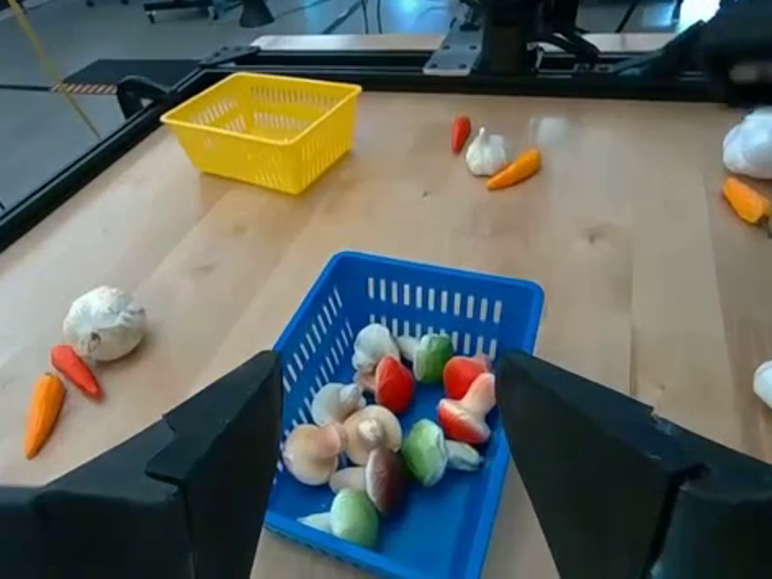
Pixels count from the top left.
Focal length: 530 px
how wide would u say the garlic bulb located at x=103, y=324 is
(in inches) 1.8 inches
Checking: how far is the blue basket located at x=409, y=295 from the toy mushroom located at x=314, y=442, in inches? 3.7 inches
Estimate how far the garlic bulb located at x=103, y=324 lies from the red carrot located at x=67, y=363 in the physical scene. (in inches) 1.5 inches
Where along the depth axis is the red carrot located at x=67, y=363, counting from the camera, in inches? 12.8 inches
